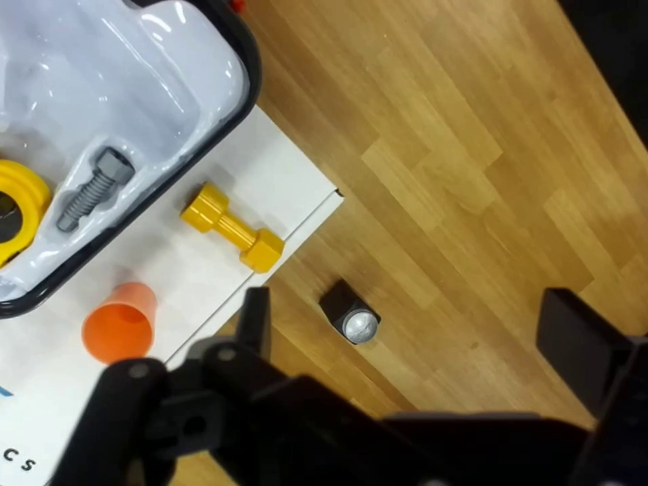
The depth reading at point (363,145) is 46.2 cm.
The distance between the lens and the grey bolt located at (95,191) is 26.8 cm.
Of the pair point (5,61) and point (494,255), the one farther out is point (494,255).
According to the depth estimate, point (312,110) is 44.3 cm from the camera.
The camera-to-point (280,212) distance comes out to 34.3 cm.
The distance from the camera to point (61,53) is 27.7 cm.
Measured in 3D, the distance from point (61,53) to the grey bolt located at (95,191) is 8.2 cm.
